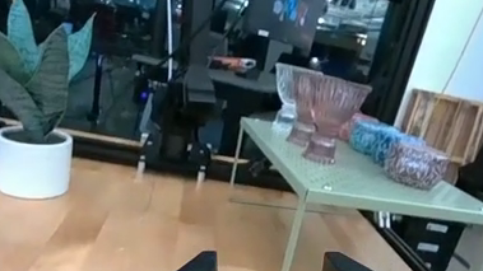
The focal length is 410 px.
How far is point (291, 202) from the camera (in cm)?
73.6
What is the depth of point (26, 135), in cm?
54.5
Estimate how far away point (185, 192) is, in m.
0.678
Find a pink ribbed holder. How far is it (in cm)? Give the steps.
Pixel: (418, 162)
Edge pixels: (388, 156), (443, 174)
Apparent size = sqrt((443 - 388)**2 + (174 - 156)**2) = 58 px
True size ~ 5.9 cm
Depth = focal length * true size / apparent size = 410 * 5.9 / 58 = 41.7 cm
